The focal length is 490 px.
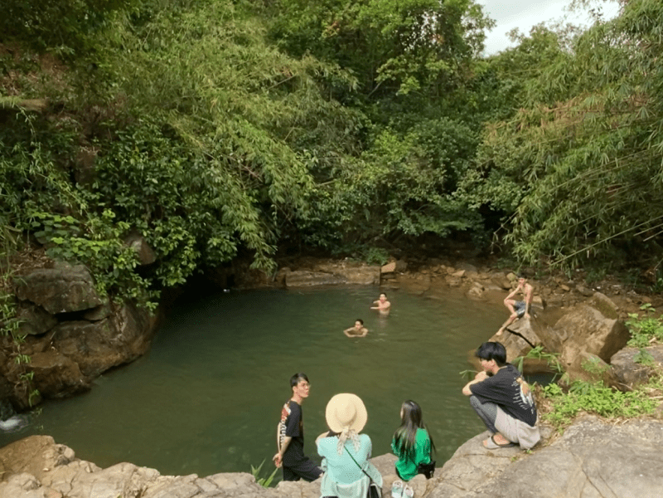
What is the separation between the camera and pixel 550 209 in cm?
1076

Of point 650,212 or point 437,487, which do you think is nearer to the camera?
point 437,487

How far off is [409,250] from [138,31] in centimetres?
1061

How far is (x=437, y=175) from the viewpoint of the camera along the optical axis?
14578 mm

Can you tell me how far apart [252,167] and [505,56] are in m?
10.6

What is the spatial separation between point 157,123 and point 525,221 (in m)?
7.93

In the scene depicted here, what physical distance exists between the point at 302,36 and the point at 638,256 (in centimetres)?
1203

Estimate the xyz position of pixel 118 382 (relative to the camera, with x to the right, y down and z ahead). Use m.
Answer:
(-3.58, 2.24, 8.26)

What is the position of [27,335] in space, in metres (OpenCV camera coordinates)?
(-4.88, 1.39, 7.87)

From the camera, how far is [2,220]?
22.2 feet

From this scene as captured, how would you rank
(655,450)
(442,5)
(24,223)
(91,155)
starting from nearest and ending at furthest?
1. (655,450)
2. (24,223)
3. (91,155)
4. (442,5)

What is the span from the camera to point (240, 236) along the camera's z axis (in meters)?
10.7

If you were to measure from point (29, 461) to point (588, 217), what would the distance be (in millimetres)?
10208

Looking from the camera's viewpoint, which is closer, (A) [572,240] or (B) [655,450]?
(B) [655,450]

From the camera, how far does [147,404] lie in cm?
759

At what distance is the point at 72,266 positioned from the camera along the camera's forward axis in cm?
818

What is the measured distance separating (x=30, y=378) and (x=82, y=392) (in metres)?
0.98

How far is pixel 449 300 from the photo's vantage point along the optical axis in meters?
13.1

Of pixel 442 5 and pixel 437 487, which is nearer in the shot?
pixel 437 487

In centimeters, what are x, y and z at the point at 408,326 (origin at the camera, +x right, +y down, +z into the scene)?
(174, 176, 1110)

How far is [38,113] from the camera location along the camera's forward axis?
8992mm

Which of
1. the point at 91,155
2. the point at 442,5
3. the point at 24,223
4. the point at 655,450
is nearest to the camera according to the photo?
the point at 655,450

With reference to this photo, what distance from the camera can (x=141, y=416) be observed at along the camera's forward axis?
7.26m
